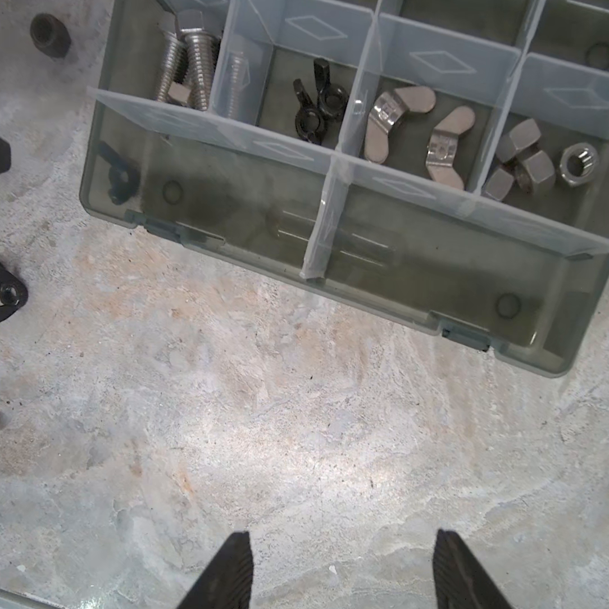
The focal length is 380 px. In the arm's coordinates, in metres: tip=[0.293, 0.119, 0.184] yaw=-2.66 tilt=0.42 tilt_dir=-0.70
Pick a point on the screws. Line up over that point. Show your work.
Screws: pixel (201, 66)
Spot straight below the gripper: (378, 394)
Offset right in the picture ≈ -0.103 m
Offset up in the picture ≈ 0.191 m
Picture right, in the arm's axes = (cos(yaw), sin(yaw)) = (cos(-2.66), sin(-2.66)) = (-0.886, -0.463)
Picture up, in the arm's axes = (-sin(yaw), cos(yaw)) = (0.463, -0.886)
Move = offset right × picture right + offset up × picture up = -0.103 × (-0.886, -0.463) + 0.191 × (0.463, -0.886) = (0.180, -0.122) m
Goal = tip + move = (0.293, 0.119) + (0.180, -0.122) = (0.473, -0.003) m
Distance to move = √(0.180² + (-0.122)²) = 0.217 m
Already lined up (within 0.02 m)? 0.217 ≥ 0.02, so no
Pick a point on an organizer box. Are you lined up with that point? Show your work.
Organizer box: pixel (404, 301)
Spot straight below the gripper: (378, 394)
Offset right in the picture ≈ 0.017 m
Offset up in the picture ≈ 0.060 m
Picture right, in the arm's axes = (cos(yaw), sin(yaw)) = (cos(-2.66), sin(-2.66)) = (-0.886, -0.463)
Picture up, in the arm's axes = (-sin(yaw), cos(yaw)) = (0.463, -0.886)
Move = offset right × picture right + offset up × picture up = 0.017 × (-0.886, -0.463) + 0.060 × (0.463, -0.886) = (0.013, -0.061) m
Goal = tip + move = (0.293, 0.119) + (0.013, -0.061) = (0.306, 0.058) m
Distance to move = √(0.013² + (-0.061)²) = 0.062 m
Lined up (within 0.02 m)? 0.062 ≥ 0.02, so no
